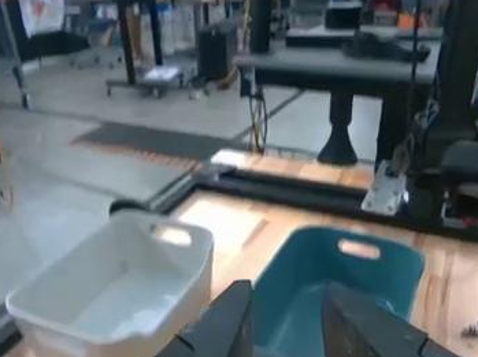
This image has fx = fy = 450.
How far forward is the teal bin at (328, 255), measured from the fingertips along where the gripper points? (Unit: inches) About 14.9 in.
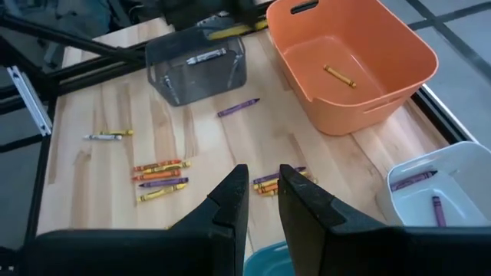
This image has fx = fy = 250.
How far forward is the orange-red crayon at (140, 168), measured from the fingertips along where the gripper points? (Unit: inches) About 12.7 in.
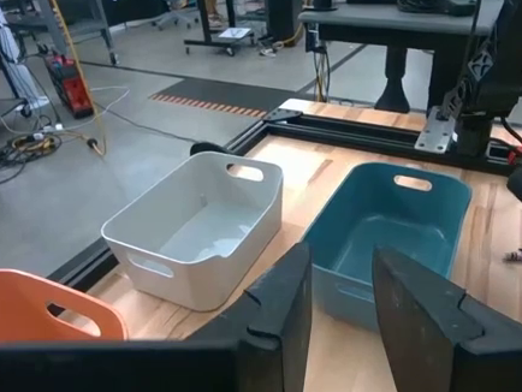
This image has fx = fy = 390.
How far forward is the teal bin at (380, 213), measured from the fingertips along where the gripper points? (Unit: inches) About 15.2 in.
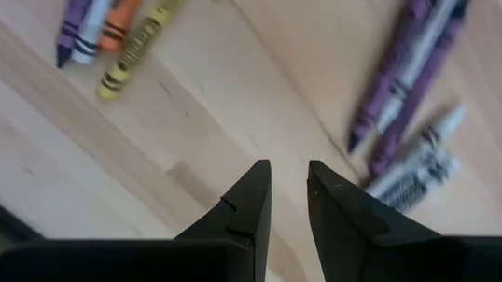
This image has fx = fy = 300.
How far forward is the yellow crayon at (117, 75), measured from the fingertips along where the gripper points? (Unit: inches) About 1.8 in.
